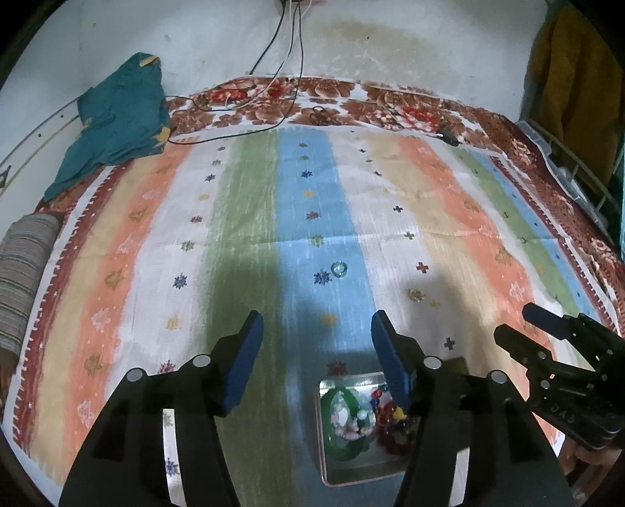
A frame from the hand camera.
what depth is the spot at (487, 121) at
[mm] Answer: 720 millimetres
Need depth of the spot at (190, 300) from the camera. [mm] Answer: 262 millimetres
Give me the range from the camera to the spot at (442, 76). [mm] Answer: 686 millimetres
How much more distant from the viewpoint is the spot at (310, 139) than the spot at (225, 350)? [mm] Answer: 442 millimetres
Could you work out the distance between the spot at (310, 139) and the spot at (320, 247)? [mm] Answer: 335 millimetres
How far is the spot at (309, 404) from me, looking through this camera? [mm] Answer: 205 millimetres
What's the camera's distance to the spot at (320, 247)? [mm] Answer: 331 millimetres
How much is the distance from the spot at (225, 350) to the spot at (190, 300)? [mm] Answer: 210 millimetres
